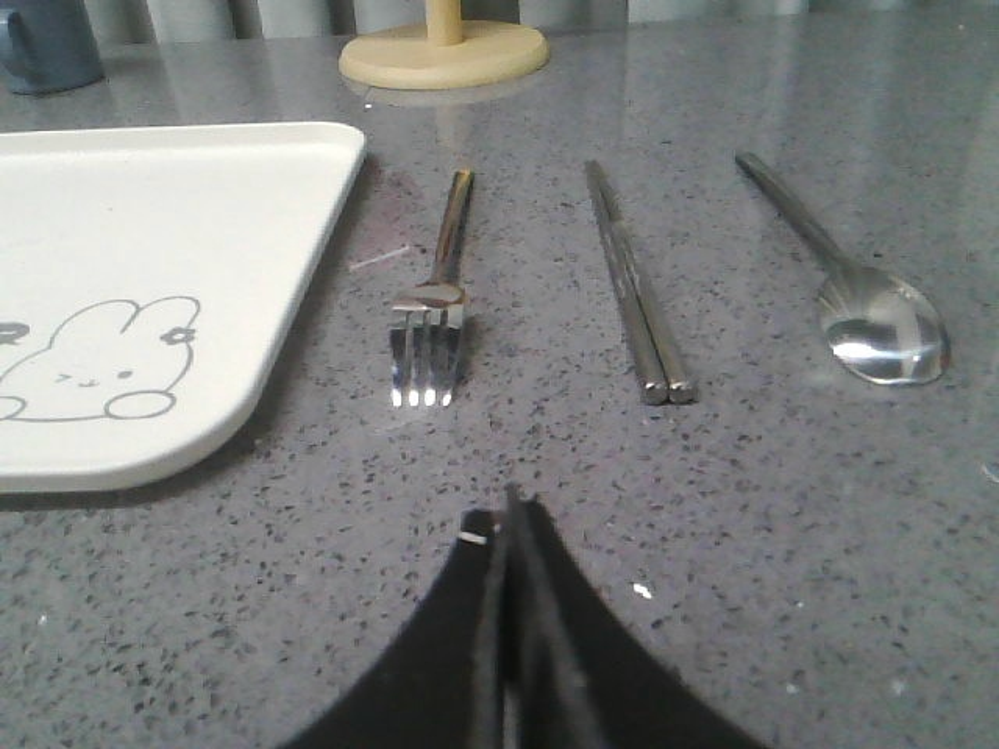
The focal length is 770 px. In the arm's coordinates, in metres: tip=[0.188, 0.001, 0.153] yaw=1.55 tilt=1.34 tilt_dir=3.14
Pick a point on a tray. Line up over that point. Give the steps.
Tray: pixel (161, 248)
Going straight down, the gripper lands at: (535, 741)
Gap right in the picture ≈ -0.144 m
Gap up in the picture ≈ 0.208 m
Picture right, in the arm's axes = (cos(yaw), sin(yaw)) = (cos(1.55), sin(1.55)) = (0.021, 1.000)
Picture up, in the arm's axes = (-sin(yaw), cos(yaw)) = (-1.000, 0.021)
Move = gap right * picture right + gap up * picture up = -0.144 * (0.021, 1.000) + 0.208 * (-1.000, 0.021) = (-0.211, -0.140) m
New position = tip + move = (0.188, 0.001) + (-0.211, -0.140) = (-0.023, -0.139) m
Length of the move = sqrt((-0.211)^2 + (-0.140)^2) = 0.253 m
Lined up before the move (within 0.02 m)? 0.253 >= 0.02, so no
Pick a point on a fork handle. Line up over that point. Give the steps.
Fork handle: pixel (448, 242)
Going straight down, the gripper lands at: (535, 741)
Gap right in the picture ≈ -0.026 m
Gap up in the picture ≈ 0.198 m
Picture right, in the arm's axes = (cos(yaw), sin(yaw)) = (cos(1.55), sin(1.55)) = (0.021, 1.000)
Picture up, in the arm's axes = (-sin(yaw), cos(yaw)) = (-1.000, 0.021)
Move = gap right * picture right + gap up * picture up = -0.026 * (0.021, 1.000) + 0.198 * (-1.000, 0.021) = (-0.199, -0.022) m
New position = tip + move = (0.188, 0.001) + (-0.199, -0.022) = (-0.011, -0.021) m
Length of the move = sqrt((-0.199)^2 + (-0.022)^2) = 0.200 m
Lined up before the move (within 0.02 m)? 0.200 >= 0.02, so no
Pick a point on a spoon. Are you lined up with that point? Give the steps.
Spoon: pixel (882, 328)
Going straight down, the gripper lands at: (535, 741)
Gap right in the picture ≈ 0.113 m
Gap up in the picture ≈ 0.128 m
Picture right, in the arm's axes = (cos(yaw), sin(yaw)) = (cos(1.55), sin(1.55)) = (0.021, 1.000)
Picture up, in the arm's axes = (-sin(yaw), cos(yaw)) = (-1.000, 0.021)
Move = gap right * picture right + gap up * picture up = 0.113 * (0.021, 1.000) + 0.128 * (-1.000, 0.021) = (-0.126, 0.116) m
New position = tip + move = (0.188, 0.001) + (-0.126, 0.116) = (0.062, 0.117) m
Length of the move = sqrt((-0.126)^2 + 0.116^2) = 0.171 m
Lined up (within 0.02 m)? 0.171 >= 0.02, so no
